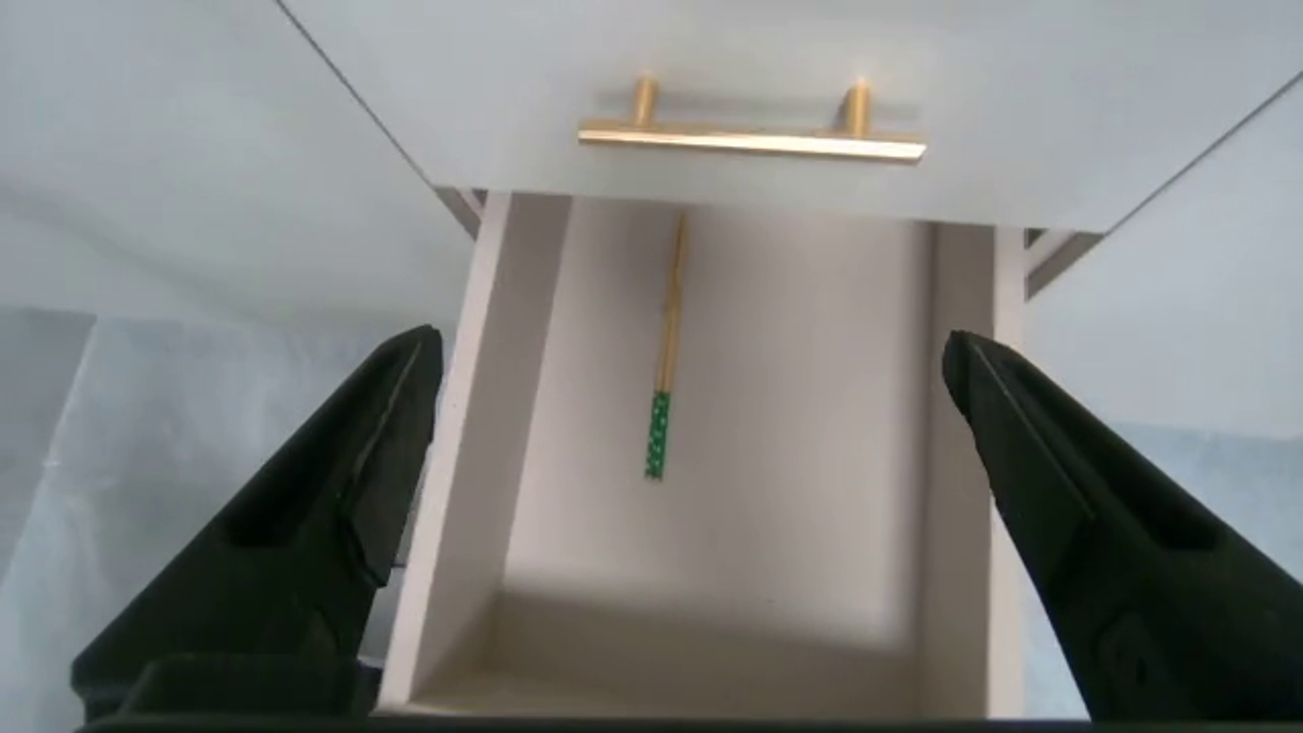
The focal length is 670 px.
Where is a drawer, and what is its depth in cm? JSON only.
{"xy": [1065, 98], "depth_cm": 27.2}
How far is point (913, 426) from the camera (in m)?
0.503
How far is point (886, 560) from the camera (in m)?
0.486
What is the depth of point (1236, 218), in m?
0.344
